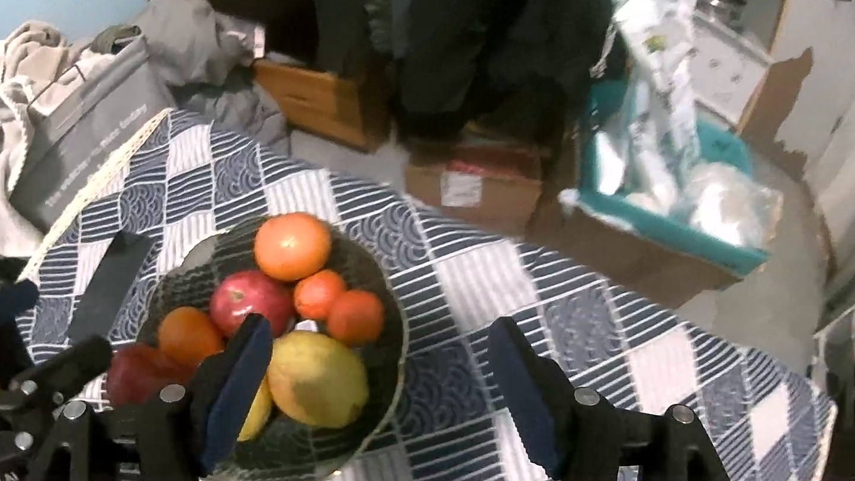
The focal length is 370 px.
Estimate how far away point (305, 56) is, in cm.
83.8
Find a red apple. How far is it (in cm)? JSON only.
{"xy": [244, 293], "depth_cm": 28.0}
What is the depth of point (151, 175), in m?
0.42
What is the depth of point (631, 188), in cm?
43.8
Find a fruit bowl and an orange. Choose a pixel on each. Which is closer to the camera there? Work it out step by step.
Fruit bowl: pixel (290, 456), depth ≈ 25.2 cm
Orange: pixel (293, 244), depth ≈ 28.2 cm
Compare the depths: 25.2 < 28.2
Closer: fruit bowl
